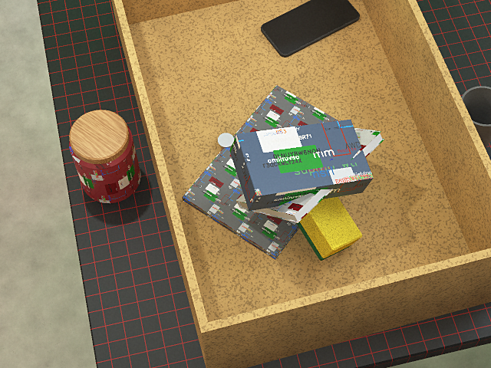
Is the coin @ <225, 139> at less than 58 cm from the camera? nope
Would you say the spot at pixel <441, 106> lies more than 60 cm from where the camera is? yep
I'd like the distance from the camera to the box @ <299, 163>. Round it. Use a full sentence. The range from the camera to the box @ <299, 163> is 118 cm.
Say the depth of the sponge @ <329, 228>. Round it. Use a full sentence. The depth of the sponge @ <329, 228> is 123 cm.
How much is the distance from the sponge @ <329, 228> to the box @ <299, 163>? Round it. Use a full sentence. The distance from the sponge @ <329, 228> to the box @ <299, 163> is 10 cm.
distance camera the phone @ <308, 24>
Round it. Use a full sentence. The depth of the phone @ <308, 24> is 145 cm.
